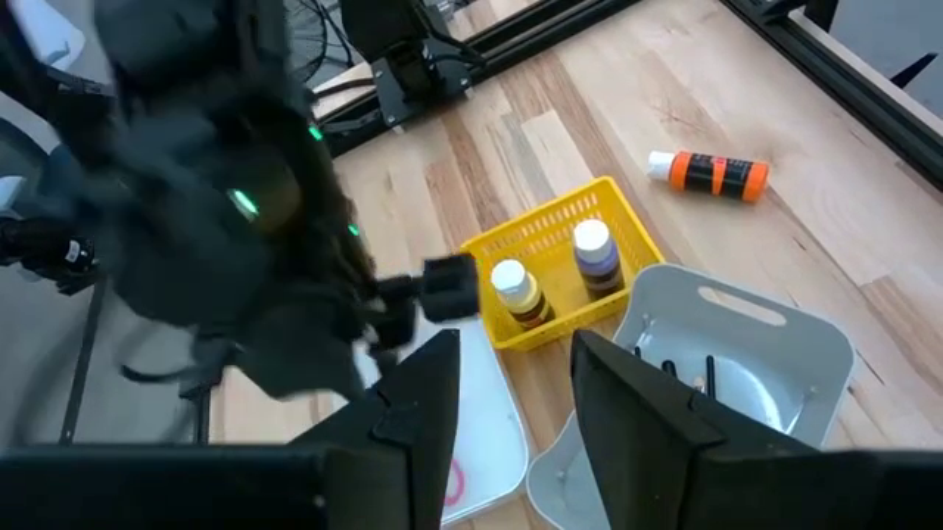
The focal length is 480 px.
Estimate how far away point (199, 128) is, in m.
0.199
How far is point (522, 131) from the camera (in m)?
0.572
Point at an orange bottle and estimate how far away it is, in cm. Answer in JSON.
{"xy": [728, 177], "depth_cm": 42.0}
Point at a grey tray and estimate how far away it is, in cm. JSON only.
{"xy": [781, 351], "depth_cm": 34.4}
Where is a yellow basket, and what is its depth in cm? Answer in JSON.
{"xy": [532, 240], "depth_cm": 46.5}
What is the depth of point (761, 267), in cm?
40.4
